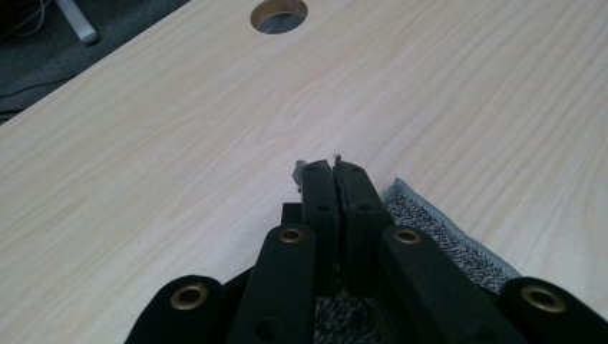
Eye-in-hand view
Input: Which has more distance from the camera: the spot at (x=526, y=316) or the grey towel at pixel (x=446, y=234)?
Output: the grey towel at pixel (x=446, y=234)
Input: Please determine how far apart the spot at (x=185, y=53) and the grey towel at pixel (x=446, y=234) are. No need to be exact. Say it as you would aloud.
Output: nine inches
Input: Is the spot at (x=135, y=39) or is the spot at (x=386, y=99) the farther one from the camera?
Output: the spot at (x=135, y=39)
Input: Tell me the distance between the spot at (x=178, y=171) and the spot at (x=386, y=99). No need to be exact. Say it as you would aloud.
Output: six inches
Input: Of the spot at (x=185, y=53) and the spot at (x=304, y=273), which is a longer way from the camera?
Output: the spot at (x=185, y=53)
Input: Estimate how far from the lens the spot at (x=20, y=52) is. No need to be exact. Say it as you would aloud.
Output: fifty-two inches
